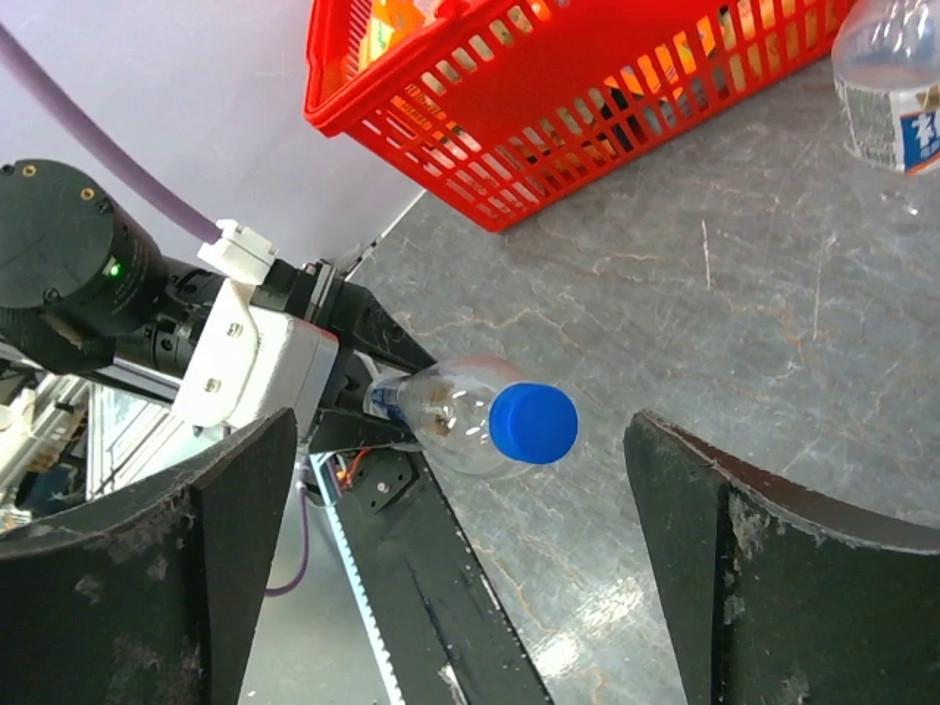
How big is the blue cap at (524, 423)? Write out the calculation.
Physical size ≈ 3.3 cm
Edge pixels: (489, 423), (577, 423)
Size in the image = 577 - 489 = 88 px
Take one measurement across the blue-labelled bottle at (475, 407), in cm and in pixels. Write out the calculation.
Physical size ≈ 5.5 cm
Edge pixels: (445, 466), (501, 360)
Size in the image = √((501 - 445)² + (466 - 360)²) = 120 px
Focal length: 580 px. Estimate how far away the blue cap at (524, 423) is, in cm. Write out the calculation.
Depth = focal length × physical size / size in the image = 580 × 3.3 / 88 = 21.8 cm
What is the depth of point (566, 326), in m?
0.529
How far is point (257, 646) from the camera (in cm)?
59.2
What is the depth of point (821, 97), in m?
0.469
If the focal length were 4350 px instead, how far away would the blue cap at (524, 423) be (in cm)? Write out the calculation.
Depth = focal length × physical size / size in the image = 4350 × 3.3 / 88 = 163.1 cm
